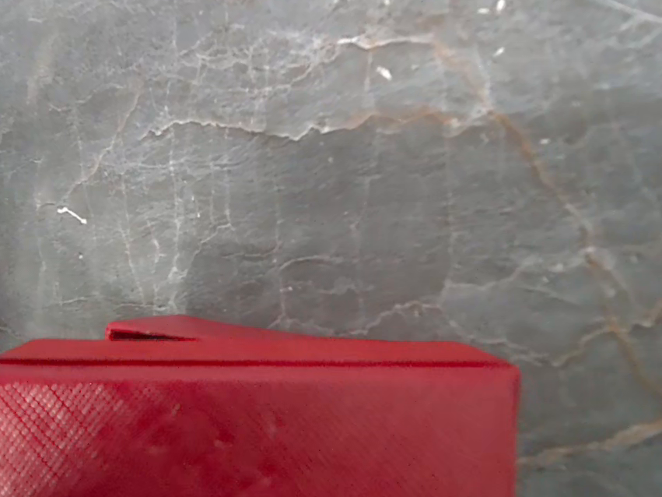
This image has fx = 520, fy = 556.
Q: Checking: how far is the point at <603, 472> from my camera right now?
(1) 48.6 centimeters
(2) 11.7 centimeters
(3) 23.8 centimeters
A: 2
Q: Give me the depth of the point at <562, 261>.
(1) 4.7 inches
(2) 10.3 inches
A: 1
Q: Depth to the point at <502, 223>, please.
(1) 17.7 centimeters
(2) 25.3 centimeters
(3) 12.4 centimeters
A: 3
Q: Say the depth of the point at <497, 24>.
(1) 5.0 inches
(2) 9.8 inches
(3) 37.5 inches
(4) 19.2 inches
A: 1
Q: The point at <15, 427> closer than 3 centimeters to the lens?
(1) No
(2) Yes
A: 1
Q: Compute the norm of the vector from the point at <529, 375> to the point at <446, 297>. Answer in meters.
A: 0.023 meters
